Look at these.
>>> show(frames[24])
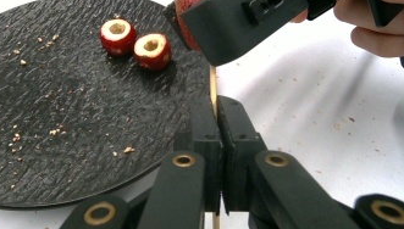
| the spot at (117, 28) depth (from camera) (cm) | 21.8 |
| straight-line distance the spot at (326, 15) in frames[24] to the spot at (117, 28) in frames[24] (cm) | 22.7 |
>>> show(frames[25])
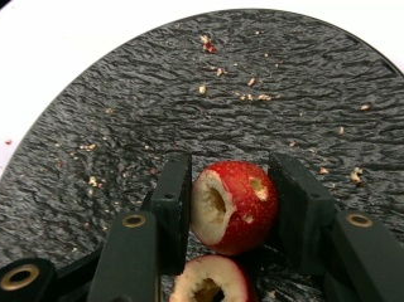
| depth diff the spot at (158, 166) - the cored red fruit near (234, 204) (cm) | 6.7 |
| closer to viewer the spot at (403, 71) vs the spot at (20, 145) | spot at (403, 71) |
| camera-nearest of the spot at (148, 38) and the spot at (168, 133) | spot at (168, 133) |
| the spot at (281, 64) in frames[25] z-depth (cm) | 14.1 |
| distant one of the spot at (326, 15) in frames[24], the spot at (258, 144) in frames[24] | spot at (326, 15) in frames[24] |
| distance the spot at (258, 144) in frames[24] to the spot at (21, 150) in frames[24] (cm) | 15.5 |
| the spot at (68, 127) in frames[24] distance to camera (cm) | 17.7 |
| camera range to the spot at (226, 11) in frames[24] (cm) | 9.7 |
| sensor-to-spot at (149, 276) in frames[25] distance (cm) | 4.8 |
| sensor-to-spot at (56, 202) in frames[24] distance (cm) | 13.5 |
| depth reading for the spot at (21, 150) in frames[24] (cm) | 16.1 |
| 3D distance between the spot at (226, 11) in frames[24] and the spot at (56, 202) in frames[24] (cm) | 12.6 |
